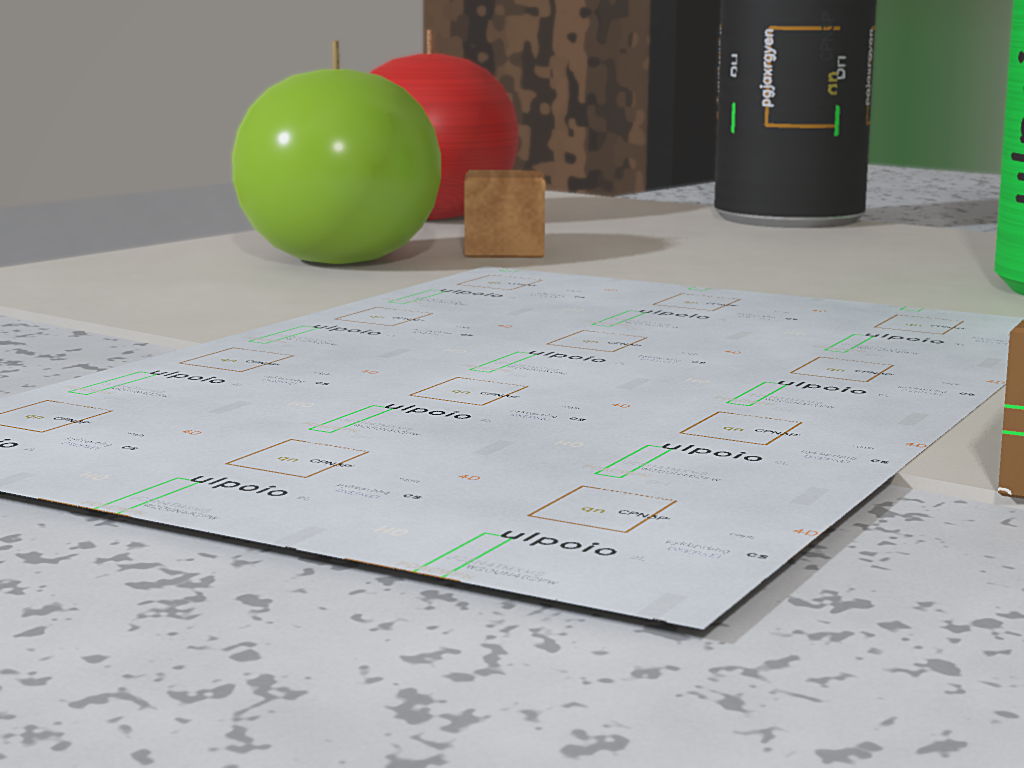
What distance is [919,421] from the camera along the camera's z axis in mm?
407

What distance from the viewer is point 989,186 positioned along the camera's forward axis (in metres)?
0.92

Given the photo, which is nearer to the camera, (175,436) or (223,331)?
(175,436)

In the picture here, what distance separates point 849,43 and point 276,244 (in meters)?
0.26

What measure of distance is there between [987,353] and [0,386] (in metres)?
0.27

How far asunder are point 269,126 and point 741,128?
0.23m

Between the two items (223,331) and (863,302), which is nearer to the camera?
(223,331)

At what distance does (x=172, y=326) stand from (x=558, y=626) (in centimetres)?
26.1

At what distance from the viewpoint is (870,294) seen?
57.7cm

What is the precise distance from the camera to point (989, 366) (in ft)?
1.53

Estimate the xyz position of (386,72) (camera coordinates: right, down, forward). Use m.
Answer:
(-0.053, -0.131, 0.725)

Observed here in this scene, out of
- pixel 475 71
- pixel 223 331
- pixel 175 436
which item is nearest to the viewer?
pixel 175 436

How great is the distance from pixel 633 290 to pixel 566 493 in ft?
0.79

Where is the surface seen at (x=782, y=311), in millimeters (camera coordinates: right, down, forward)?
(85, -23, 544)

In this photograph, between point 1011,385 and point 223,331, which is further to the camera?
point 223,331

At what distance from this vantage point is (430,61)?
0.72 meters

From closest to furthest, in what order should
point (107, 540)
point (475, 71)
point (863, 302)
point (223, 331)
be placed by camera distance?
1. point (107, 540)
2. point (223, 331)
3. point (863, 302)
4. point (475, 71)

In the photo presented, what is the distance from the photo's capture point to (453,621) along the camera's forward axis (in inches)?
11.25

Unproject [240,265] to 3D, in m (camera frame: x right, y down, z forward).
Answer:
(-0.099, -0.043, 0.626)

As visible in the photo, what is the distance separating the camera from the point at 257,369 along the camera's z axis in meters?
0.46

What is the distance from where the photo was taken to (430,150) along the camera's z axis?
61.4cm

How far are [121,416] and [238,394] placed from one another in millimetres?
33

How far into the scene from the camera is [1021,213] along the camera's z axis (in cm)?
56.5
